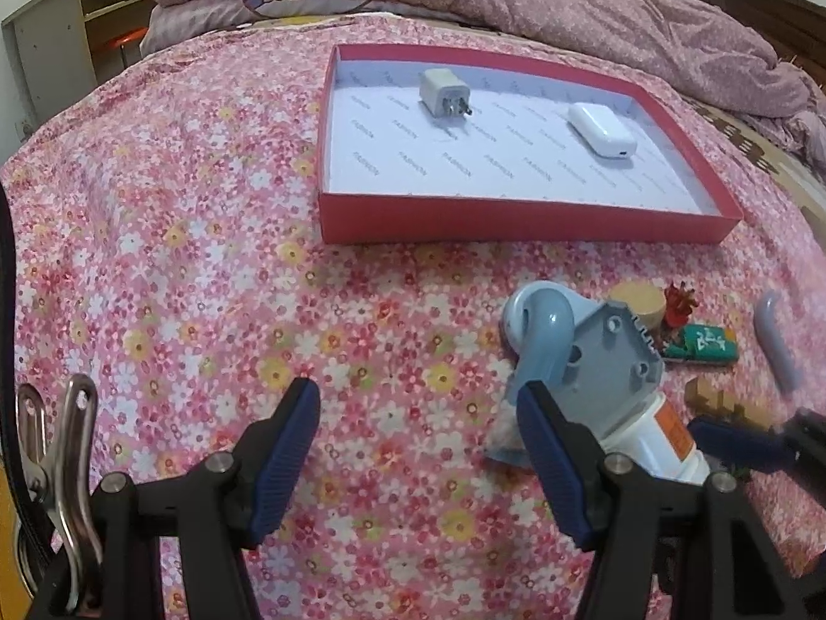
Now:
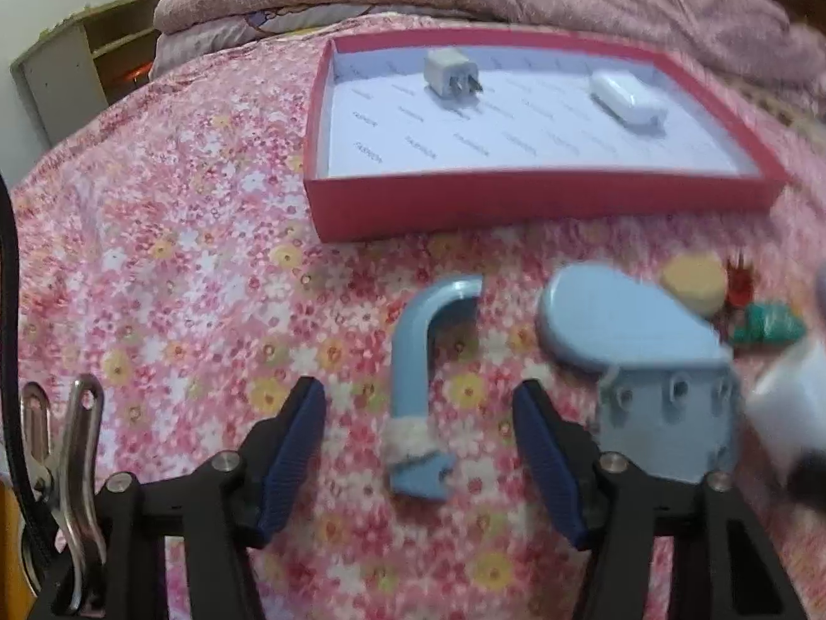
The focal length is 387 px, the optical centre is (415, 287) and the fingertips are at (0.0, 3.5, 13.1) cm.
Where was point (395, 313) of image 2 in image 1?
[385, 310]
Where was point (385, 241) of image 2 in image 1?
[378, 247]
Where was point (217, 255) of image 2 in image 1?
[226, 245]
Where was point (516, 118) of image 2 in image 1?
[498, 142]
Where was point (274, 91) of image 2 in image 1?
[277, 88]
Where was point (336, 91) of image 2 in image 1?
[337, 97]
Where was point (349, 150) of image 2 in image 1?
[348, 159]
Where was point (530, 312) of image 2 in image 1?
[496, 317]
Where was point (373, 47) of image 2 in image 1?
[374, 57]
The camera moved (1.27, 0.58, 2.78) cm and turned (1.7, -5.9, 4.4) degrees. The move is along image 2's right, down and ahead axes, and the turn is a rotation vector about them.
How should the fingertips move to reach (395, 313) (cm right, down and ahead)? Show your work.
Same point in image 1: (385, 310)
Lens distortion: small
Without the rotation = (385, 310) rotated by (-1.7, 5.9, -4.4) degrees = (427, 322)
Parallax in x = 427 - 395 = 32 px
Pixels from centre = 427 - 415 = 12 px
Depth = (focal length * move right - pixels from centre * move ahead) / parallax = (387 * 1.27 - 12 * 2.78) / 32 = (491.49 - 33.36) / 32 = 458.13 / 32 = 14.3 cm
Right of the camera = (x - centre x) * depth / focal length = (395 - 415) * 14.3 / 387 = -0.7 cm
Down from the camera = (y - centre y) * depth / focal length = (313 - 287) * 14.3 / 387 = 1.0 cm
Offset = (right, down, depth) - fingertips = (-0.7, 1.0, 14.3) - (0.0, 3.5, 13.1) = (-0.7, -2.5, 1.2) cm
Between the fingers? no
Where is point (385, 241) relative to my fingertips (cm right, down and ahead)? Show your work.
Same point in image 1: (378, 247)
Lens distortion: small
Without the rotation = (378, 247) rotated by (-1.7, 5.9, -4.4) degrees = (415, 260)
Parallax in x = 415 - 385 = 30 px
Pixels from centre = 415 - 415 = 0 px
Depth = (focal length * move right - pixels from centre * move ahead) / parallax = (387 * 1.27 - 0 * 2.78) / 30 = (491.49 - 0) / 30 = 491.49 / 30 = 16.4 cm
Right of the camera = (x - centre x) * depth / focal length = (385 - 415) * 16.4 / 387 = -1.3 cm
Down from the camera = (y - centre y) * depth / focal length = (241 - 287) * 16.4 / 387 = -1.9 cm
Offset = (right, down, depth) - fingertips = (-1.3, -1.9, 16.4) - (0.0, 3.5, 13.1) = (-1.3, -5.4, 3.3) cm
Between the fingers? no
